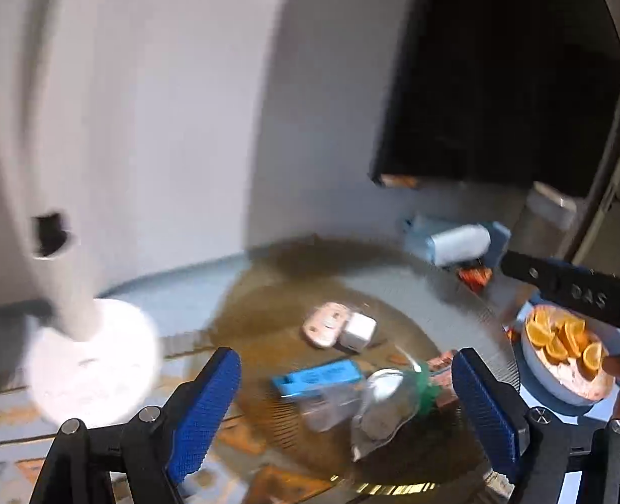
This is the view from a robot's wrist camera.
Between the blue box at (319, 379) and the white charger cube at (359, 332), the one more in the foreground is the blue box.
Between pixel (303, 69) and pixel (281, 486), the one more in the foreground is pixel (281, 486).
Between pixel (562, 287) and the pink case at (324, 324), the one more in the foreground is pixel (562, 287).
